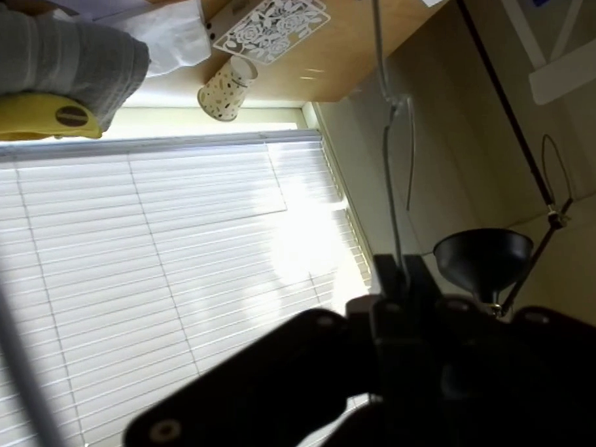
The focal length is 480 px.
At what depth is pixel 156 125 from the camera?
1025mm

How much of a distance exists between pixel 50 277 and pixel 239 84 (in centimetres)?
47.9

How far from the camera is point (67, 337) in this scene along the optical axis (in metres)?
0.818

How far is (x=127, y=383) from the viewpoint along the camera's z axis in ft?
2.765

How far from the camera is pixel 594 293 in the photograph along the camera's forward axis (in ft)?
4.966

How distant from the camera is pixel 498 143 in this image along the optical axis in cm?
161.8

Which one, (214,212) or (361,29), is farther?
(214,212)

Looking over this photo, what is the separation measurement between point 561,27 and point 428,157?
20.62 inches

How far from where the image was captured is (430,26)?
166.2cm

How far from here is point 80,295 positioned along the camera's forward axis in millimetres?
852

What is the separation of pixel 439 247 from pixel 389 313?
951 mm

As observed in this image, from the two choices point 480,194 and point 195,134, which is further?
point 480,194

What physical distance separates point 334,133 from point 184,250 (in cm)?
53.5

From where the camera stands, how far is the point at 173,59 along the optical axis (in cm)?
85.0

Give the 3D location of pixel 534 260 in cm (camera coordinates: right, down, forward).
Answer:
(59.7, 9.4, 119.5)

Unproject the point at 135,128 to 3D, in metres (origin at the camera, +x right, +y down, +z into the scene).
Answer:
(-0.332, -0.194, 0.998)

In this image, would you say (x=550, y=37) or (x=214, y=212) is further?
(x=550, y=37)

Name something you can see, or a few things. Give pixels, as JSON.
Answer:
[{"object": "thin wire hanger", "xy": [390, 186]}]
